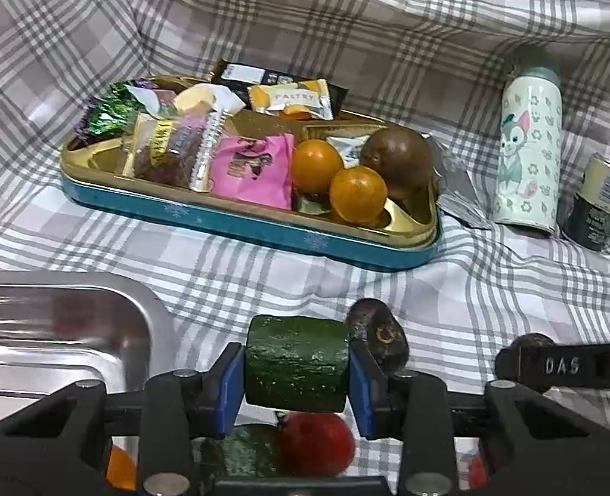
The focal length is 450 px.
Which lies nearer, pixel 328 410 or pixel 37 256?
pixel 328 410

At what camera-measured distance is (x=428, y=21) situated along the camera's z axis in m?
0.359

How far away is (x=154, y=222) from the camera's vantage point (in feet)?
1.016

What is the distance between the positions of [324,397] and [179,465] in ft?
0.259

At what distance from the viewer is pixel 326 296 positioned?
0.918 ft

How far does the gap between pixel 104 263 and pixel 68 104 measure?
18.5 cm

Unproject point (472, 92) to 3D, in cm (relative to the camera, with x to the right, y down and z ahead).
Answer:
(18.5, -17.0, 44.4)

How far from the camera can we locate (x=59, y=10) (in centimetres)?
32.8

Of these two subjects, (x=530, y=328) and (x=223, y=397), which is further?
(x=530, y=328)

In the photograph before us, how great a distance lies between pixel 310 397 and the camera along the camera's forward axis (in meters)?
0.139

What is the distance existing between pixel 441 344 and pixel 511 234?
160 mm

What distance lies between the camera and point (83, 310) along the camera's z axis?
21.4 centimetres

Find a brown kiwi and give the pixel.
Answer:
[399, 157]

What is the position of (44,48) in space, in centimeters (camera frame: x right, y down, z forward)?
(-23.4, -18.1, 32.1)

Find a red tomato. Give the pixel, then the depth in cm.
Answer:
(317, 443), 18.1 cm

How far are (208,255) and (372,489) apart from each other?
244mm

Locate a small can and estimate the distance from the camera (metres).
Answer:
(600, 200), 0.371 metres

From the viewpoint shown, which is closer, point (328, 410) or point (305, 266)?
point (328, 410)

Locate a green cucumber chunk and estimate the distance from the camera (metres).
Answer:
(297, 360), 0.137 metres

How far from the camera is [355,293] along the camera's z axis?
10.97 inches

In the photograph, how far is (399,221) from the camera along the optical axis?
304mm

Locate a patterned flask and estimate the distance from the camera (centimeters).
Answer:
[527,152], 37.0 centimeters
